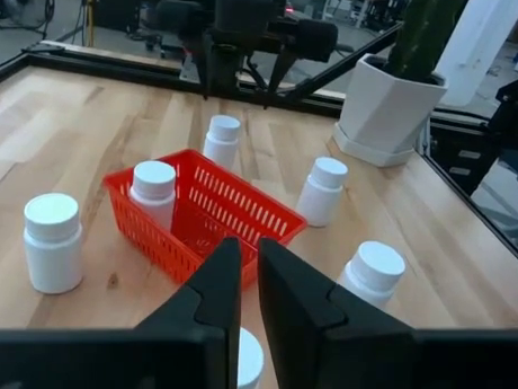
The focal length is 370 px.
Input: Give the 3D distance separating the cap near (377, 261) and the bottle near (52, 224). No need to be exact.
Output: Roughly 23 cm.
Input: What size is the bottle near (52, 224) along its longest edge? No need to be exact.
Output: 8 cm.
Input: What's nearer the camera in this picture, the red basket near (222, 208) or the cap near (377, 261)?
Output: The cap is nearer.
